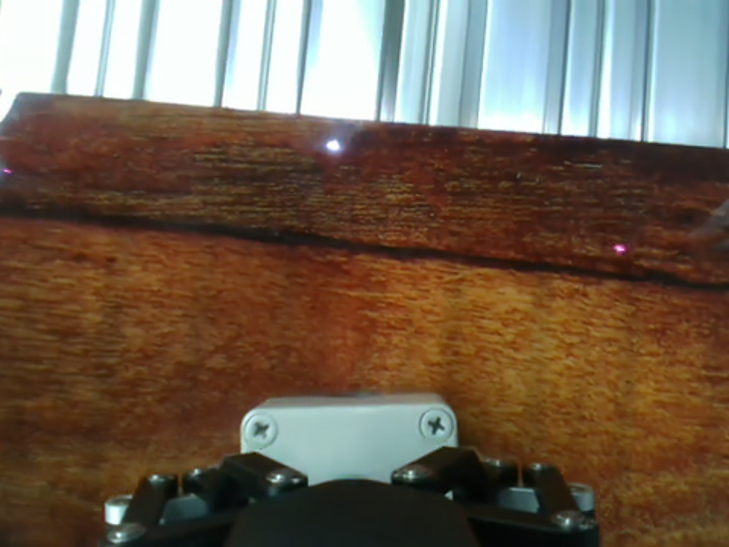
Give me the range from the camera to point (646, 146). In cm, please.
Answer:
31.9
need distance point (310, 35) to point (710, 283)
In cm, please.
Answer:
21.8
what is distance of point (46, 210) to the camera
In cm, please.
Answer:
32.3
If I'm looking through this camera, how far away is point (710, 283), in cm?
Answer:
31.2
